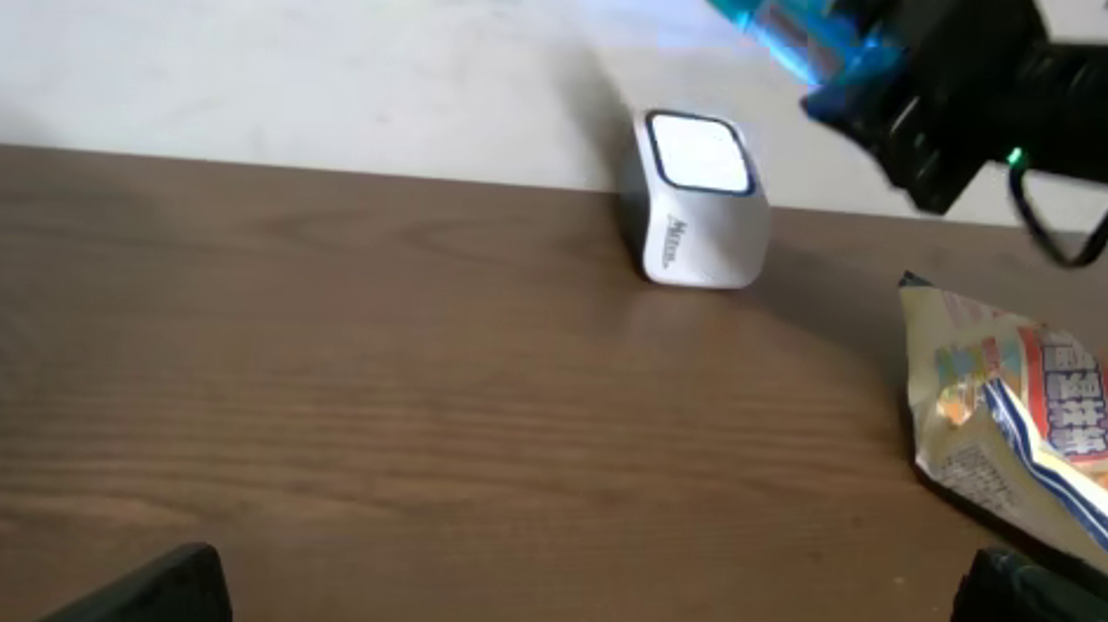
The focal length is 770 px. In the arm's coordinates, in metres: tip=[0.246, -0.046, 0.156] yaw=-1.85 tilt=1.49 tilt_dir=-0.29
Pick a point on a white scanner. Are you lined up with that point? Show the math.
White scanner: pixel (700, 195)
Going straight down, the gripper lands: below the image
Offset right in the image ≈ 0.092 m
Offset up in the image ≈ 0.406 m
Image right, in the arm's axes = (cos(yaw), sin(yaw)) = (cos(-1.85), sin(-1.85)) = (-0.276, -0.961)
Image up, in the arm's axes = (-sin(yaw), cos(yaw)) = (0.961, -0.276)
Move = offset right × image right + offset up × image up = 0.092 × (-0.276, -0.961) + 0.406 × (0.961, -0.276) = (0.365, -0.200) m
Target = tip + move = (0.246, -0.046) + (0.365, -0.200) = (0.611, -0.246) m
Distance to move = √(0.365² + (-0.200)²) = 0.416 m
Lined up (within 0.02 m)? 0.416 ≥ 0.02, so no
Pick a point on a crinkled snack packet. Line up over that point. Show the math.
Crinkled snack packet: pixel (1038, 426)
Going straight down, the gripper lands: below the image
Offset right in the image ≈ 0.237 m
Offset up in the image ≈ 0.218 m
Image right, in the arm's axes = (cos(yaw), sin(yaw)) = (cos(-1.85), sin(-1.85)) = (-0.276, -0.961)
Image up, in the arm's axes = (-sin(yaw), cos(yaw)) = (0.961, -0.276)
Move = offset right × image right + offset up × image up = 0.237 × (-0.276, -0.961) + 0.218 × (0.961, -0.276) = (0.144, -0.288) m
Target = tip + move = (0.246, -0.046) + (0.144, -0.288) = (0.390, -0.334) m
Distance to move = √(0.144² + (-0.288)²) = 0.322 m
Lined up before the move (within 0.02 m)? 0.322 ≥ 0.02, so no
